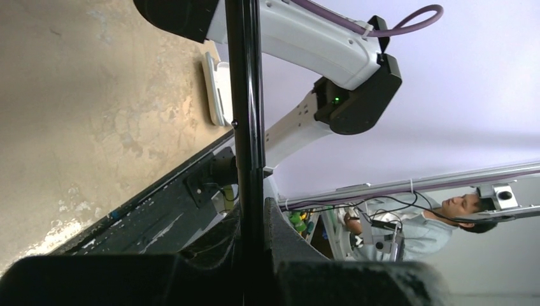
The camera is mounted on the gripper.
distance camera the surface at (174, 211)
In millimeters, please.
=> 509 millimeters
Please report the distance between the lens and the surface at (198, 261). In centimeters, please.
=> 6.4 centimeters
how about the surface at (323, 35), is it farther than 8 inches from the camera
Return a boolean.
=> true
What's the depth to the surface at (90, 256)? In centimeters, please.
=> 3.3 centimeters
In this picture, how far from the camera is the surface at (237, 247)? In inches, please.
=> 3.1 inches
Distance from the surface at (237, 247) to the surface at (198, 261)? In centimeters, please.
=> 1.6 centimeters
